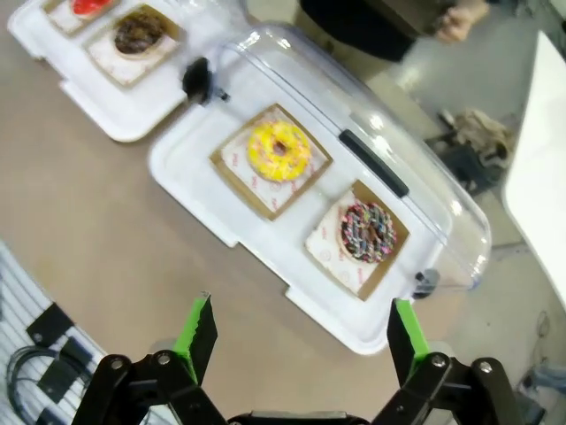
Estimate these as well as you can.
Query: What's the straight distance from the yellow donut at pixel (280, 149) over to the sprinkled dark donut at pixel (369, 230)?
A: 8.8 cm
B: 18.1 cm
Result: B
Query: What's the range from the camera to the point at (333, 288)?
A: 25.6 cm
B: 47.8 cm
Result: B
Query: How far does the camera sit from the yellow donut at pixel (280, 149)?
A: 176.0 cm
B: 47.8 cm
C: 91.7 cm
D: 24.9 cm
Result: B
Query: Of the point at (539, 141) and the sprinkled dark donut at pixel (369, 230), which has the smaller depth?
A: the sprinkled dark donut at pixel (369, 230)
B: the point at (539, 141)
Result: A
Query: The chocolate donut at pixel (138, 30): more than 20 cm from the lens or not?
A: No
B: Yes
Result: B
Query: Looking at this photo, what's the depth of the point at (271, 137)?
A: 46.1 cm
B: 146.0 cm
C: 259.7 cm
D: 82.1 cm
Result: A
